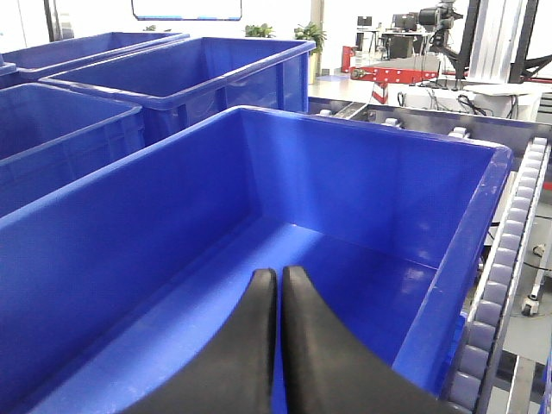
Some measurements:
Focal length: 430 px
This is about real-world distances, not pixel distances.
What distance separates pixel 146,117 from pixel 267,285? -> 23.9 inches
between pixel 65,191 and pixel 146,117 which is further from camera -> pixel 146,117
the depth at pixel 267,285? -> 4.2 inches
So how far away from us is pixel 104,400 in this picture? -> 15.3 inches
